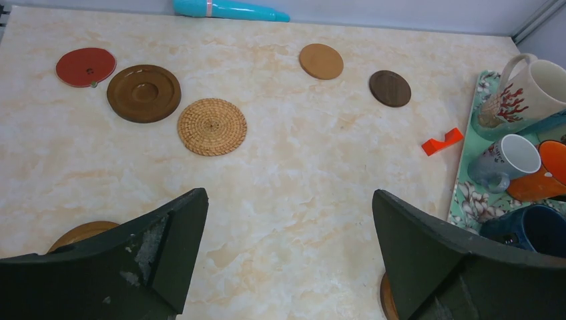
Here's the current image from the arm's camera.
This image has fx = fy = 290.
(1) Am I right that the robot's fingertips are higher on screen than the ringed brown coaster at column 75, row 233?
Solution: Yes
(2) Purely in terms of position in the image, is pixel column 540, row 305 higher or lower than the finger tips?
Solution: Lower
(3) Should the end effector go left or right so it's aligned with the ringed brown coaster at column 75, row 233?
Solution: Left
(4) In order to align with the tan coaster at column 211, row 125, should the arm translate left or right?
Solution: Left
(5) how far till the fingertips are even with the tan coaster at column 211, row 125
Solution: 26.1 centimeters
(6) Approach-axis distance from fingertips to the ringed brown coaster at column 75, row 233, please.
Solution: 7.7 centimeters
